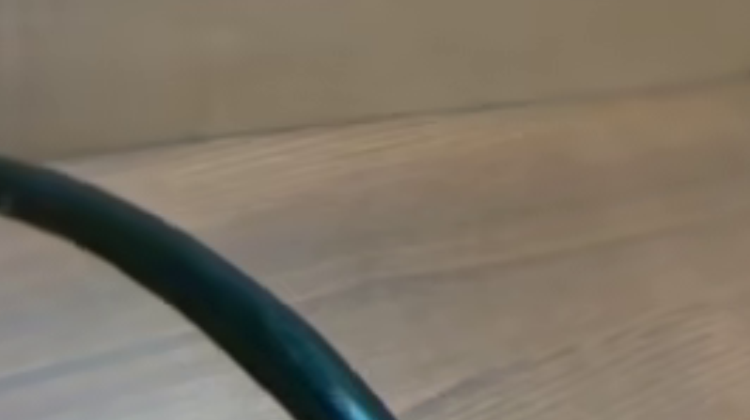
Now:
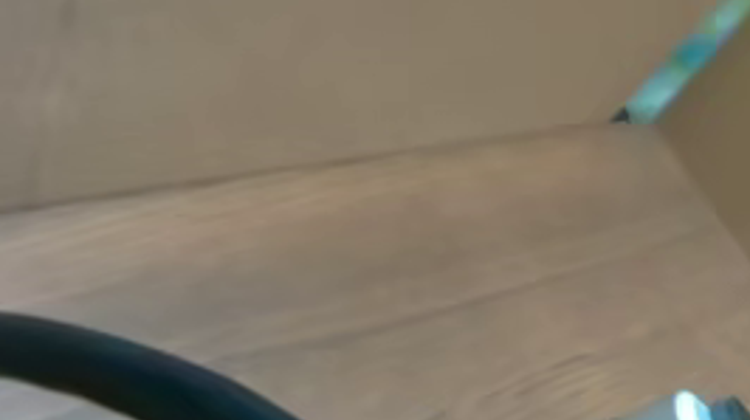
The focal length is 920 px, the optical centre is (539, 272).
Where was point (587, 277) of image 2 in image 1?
[721, 225]
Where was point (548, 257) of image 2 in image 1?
[681, 204]
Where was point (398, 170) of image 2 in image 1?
[537, 115]
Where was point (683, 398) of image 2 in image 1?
moved
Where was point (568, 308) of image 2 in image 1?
[699, 254]
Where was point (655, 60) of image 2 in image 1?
out of view
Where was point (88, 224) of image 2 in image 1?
[251, 155]
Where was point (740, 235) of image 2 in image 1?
out of view
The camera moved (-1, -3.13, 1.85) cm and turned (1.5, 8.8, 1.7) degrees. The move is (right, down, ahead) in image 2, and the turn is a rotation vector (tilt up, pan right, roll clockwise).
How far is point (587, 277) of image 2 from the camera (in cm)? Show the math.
In image 1: (721, 225)
Lens distortion: small
Without the rotation = (721, 225) rotated by (-1.5, -8.8, -1.7) degrees = (576, 247)
Shift in y = 247 - 277 = -30 px
Pixels from centre = 247 - 272 = -25 px
Depth = (focal length * move down - pixels from centre * move ahead) / shift = (920 * (-3.13) - (-25) * 1.85) / (-30) = (-2879.6 - (-46.25)) / (-30) = -2833.35 / (-30) = 94.4 cm
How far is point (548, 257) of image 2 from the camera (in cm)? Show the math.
In image 1: (681, 204)
Lens distortion: small
Without the rotation = (681, 204) rotated by (-1.5, -8.8, -1.7) degrees = (537, 227)
Shift in y = 227 - 257 = -30 px
Pixels from centre = 227 - 272 = -45 px
Depth = (focal length * move down - pixels from centre * move ahead) / shift = (920 * (-3.13) - (-45) * 1.85) / (-30) = (-2879.6 - (-83.25)) / (-30) = -2796.35 / (-30) = 93.2 cm
